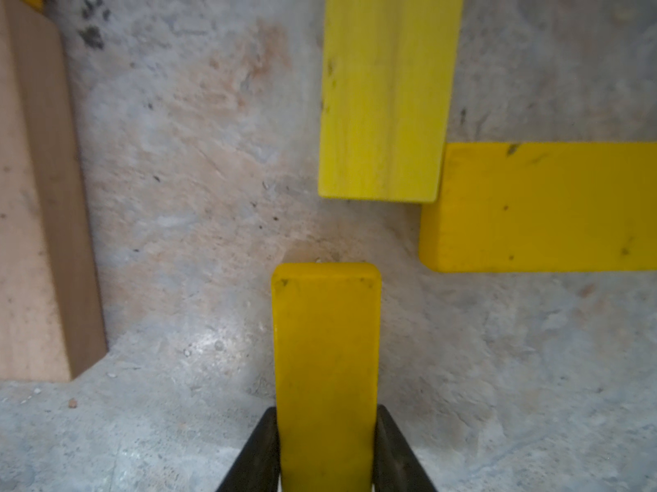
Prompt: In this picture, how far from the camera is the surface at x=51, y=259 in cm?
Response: around 7.2 cm

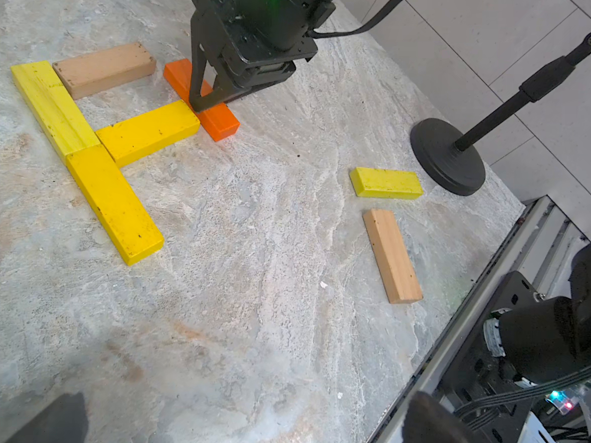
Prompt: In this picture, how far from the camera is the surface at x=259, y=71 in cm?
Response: around 25.5 cm

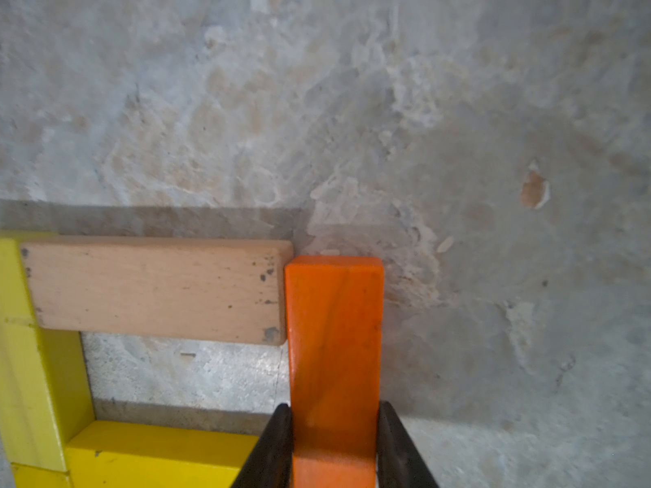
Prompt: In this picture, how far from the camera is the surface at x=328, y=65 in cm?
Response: around 8.5 cm

